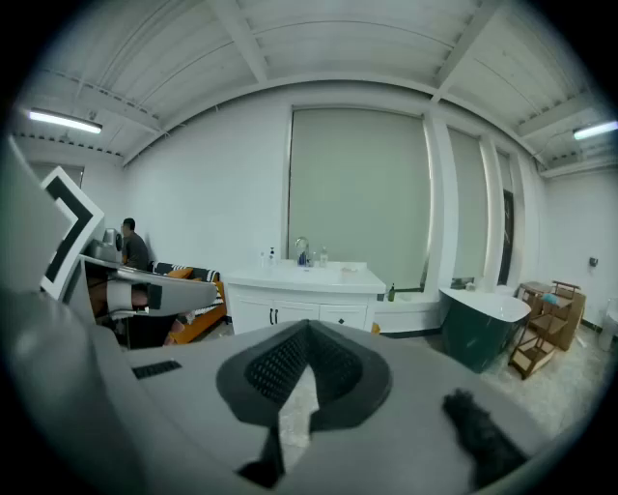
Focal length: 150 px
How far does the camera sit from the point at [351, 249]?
About 142.1 centimetres.
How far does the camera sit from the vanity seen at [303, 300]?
About 83.7 centimetres.
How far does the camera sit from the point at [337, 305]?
About 81.9 centimetres.
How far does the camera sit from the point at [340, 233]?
About 141.1 centimetres.
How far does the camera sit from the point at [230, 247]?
About 135.7 centimetres.
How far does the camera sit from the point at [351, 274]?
About 105.0 centimetres.
